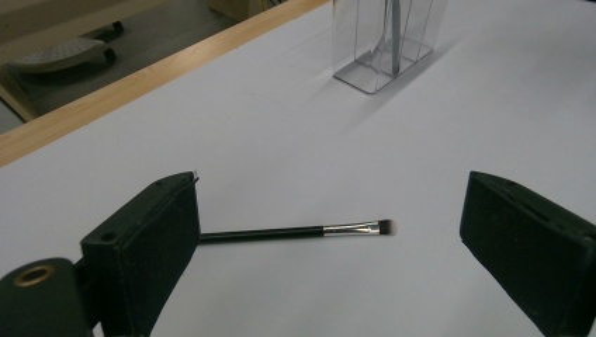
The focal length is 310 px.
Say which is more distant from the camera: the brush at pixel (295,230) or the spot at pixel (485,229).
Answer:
The brush at pixel (295,230).
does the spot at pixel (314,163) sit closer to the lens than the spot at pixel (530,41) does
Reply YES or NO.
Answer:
YES.
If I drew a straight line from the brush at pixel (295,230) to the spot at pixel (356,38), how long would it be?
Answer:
0.195 m.
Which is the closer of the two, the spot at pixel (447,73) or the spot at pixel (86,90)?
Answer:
The spot at pixel (447,73).
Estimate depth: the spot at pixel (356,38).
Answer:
0.296 m.
